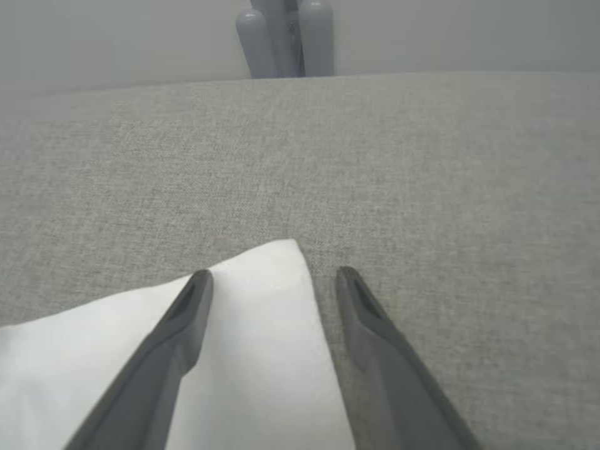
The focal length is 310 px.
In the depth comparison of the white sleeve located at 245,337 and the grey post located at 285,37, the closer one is the white sleeve.
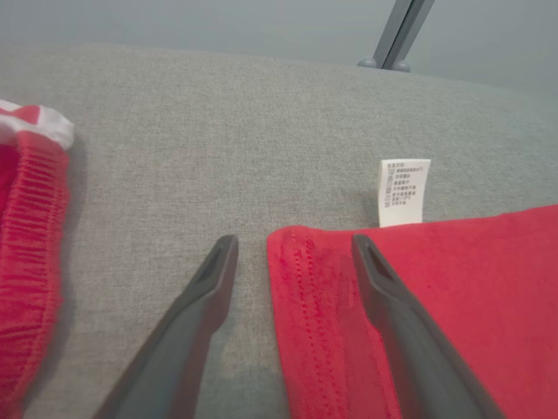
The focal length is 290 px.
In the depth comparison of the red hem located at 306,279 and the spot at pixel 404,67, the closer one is the red hem located at 306,279.
